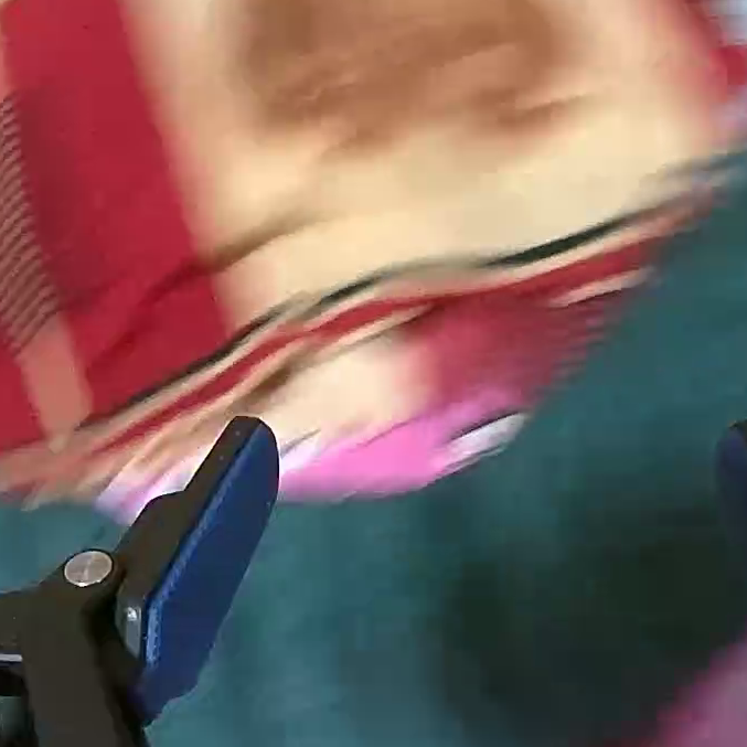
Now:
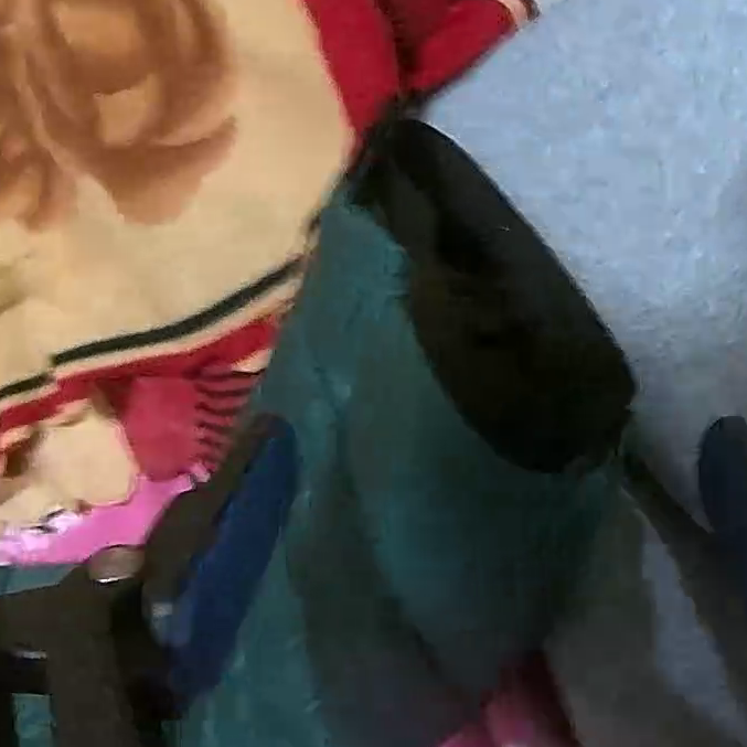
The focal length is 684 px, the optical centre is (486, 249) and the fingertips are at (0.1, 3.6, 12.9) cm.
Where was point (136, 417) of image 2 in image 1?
[446, 339]
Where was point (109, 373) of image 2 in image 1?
[428, 293]
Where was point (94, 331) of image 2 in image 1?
[404, 257]
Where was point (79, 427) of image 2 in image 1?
[370, 346]
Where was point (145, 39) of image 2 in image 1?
[482, 14]
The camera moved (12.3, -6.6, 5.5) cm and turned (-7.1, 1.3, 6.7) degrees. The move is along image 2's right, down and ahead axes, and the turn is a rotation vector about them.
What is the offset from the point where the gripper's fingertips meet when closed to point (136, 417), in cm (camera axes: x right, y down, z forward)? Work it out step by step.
Same point in image 1: (446, 339)
Lens distortion: too large to triangulate
Depth by eye ≈ 28.4 cm
Right of the camera ≈ -16.4 cm
Down from the camera ≈ 7.9 cm
From the fingertips = (right, down, depth) - fingertips = (-16.4, 7.9, 28.4) - (0.1, 3.6, 12.9) = (-16.5, 4.3, 15.5) cm
Would the fingertips close on that exact spot? no
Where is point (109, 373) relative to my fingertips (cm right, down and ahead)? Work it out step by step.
Same point in image 1: (428, 293)
Lens distortion: too large to triangulate
Depth by eye ≈ 26.0 cm
Right of the camera ≈ -16.3 cm
Down from the camera ≈ 5.3 cm
From the fingertips = (right, down, depth) - fingertips = (-16.3, 5.3, 26.0) - (0.1, 3.6, 12.9) = (-16.4, 1.7, 13.1) cm
Would the fingertips close on that exact spot? no
